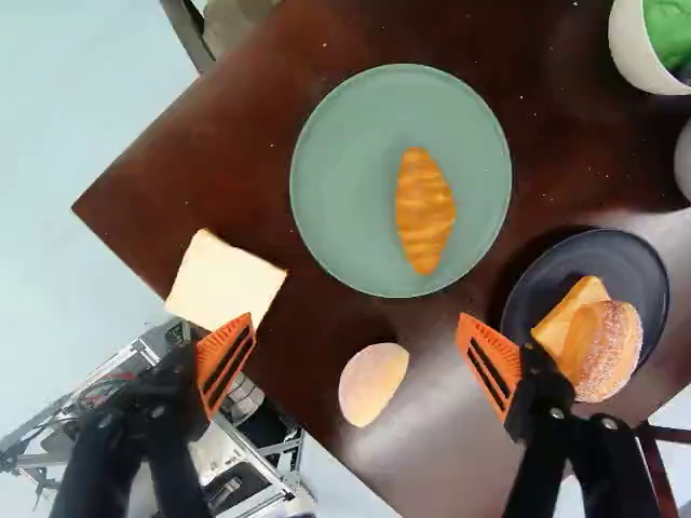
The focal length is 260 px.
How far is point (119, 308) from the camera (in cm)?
106.6
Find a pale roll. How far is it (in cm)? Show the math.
Location: (373, 382)
Endpoints: (344, 418), (394, 343)
Size in pixels = sqrt((394 - 344)^2 + (418 - 343)^2) = 90 px
Physical size: about 11.1 cm
Depth = focal length * physical size / size in pixels = 260 * 11.1 / 90 = 32.1 cm
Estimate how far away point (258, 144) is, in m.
0.293
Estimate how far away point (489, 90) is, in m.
0.293
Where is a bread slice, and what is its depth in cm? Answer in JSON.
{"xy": [222, 283], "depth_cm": 30.2}
